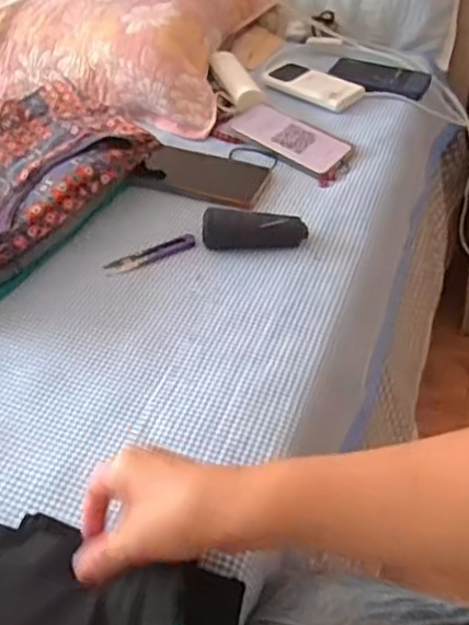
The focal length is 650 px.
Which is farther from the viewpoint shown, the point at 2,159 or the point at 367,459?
the point at 2,159

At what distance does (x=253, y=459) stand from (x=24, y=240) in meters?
0.317

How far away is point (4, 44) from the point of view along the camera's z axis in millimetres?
917

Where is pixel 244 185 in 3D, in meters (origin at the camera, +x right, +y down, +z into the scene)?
(0.013, -0.163, 0.811)

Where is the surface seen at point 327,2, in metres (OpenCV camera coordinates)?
(0.156, -0.518, 1.015)

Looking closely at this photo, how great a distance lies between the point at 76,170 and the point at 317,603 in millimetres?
464

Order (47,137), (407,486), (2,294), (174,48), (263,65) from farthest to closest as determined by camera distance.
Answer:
1. (263,65)
2. (174,48)
3. (47,137)
4. (2,294)
5. (407,486)

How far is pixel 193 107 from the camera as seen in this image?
86.9cm

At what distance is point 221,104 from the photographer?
899 millimetres

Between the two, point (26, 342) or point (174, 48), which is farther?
point (174, 48)

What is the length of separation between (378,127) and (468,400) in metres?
0.531

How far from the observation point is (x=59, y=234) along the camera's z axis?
2.266 ft

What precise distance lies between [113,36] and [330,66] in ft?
1.154

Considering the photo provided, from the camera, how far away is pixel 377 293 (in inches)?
30.27

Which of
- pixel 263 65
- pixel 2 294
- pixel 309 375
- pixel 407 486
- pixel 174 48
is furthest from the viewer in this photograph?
pixel 263 65

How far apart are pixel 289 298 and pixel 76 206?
10.01 inches

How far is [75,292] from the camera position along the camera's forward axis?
0.660 meters

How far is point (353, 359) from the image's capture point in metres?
0.690

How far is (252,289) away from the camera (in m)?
0.656

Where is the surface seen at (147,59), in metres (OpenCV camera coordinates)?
(-0.121, -0.350, 0.846)

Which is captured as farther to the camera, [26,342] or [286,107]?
[286,107]

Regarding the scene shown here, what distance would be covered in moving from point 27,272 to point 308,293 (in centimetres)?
29.0

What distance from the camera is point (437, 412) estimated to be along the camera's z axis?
1.127m
